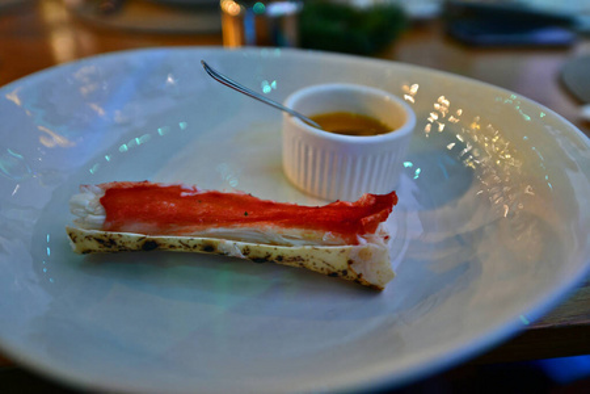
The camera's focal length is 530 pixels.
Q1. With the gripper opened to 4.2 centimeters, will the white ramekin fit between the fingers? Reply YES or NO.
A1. NO.

